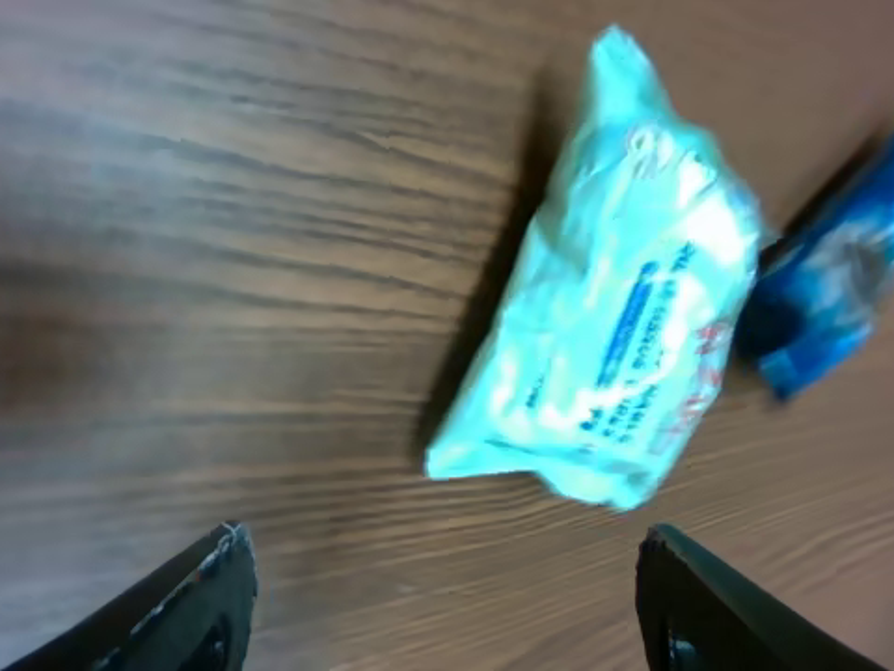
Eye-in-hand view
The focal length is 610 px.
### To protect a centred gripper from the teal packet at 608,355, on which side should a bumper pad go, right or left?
right

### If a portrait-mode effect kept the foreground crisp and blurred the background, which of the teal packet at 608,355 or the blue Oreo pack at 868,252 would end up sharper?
the teal packet

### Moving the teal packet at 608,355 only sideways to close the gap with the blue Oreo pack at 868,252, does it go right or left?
right

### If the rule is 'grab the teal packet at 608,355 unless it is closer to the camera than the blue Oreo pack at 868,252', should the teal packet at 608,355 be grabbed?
no

